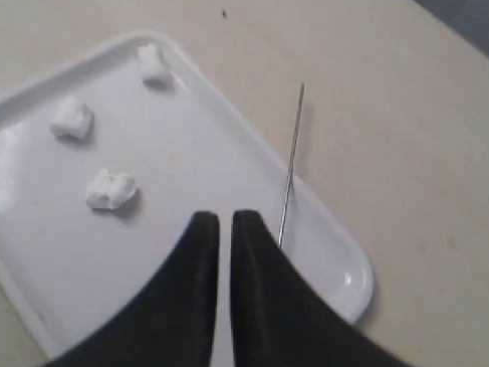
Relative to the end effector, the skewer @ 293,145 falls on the right.
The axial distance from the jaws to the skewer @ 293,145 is 10.1 inches.
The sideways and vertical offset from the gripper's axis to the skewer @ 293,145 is 2.1 inches right and 3.4 inches down.
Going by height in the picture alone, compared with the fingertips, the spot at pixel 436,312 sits lower.
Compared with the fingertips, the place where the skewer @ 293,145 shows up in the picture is higher.
